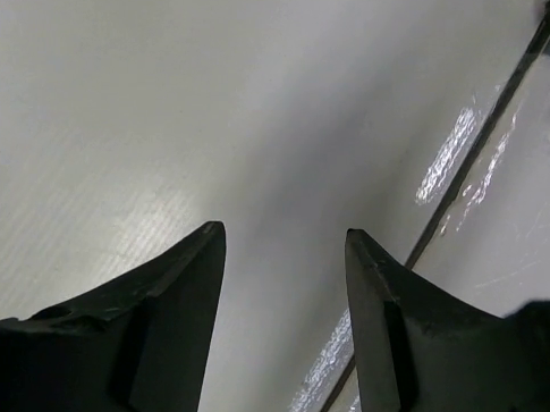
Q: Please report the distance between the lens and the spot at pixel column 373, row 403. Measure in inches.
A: Approximately 3.6 inches.
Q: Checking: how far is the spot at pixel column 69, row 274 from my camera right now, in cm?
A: Approximately 23.8 centimetres.
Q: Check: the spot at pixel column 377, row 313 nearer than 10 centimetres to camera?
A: Yep.
